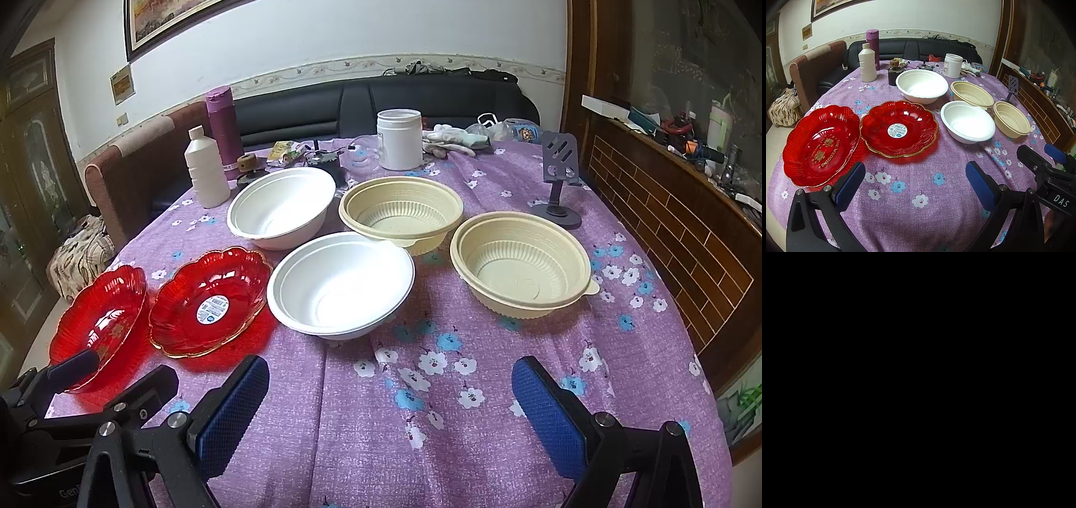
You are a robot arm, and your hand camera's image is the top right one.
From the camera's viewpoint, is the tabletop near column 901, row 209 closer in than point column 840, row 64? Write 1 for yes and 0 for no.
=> 1
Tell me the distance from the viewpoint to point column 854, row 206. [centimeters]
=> 14.0
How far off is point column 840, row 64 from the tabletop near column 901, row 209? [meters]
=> 1.854
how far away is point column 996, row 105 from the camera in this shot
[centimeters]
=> 30.9
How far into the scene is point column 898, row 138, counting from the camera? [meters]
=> 0.249
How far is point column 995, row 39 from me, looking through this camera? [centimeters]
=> 117.4
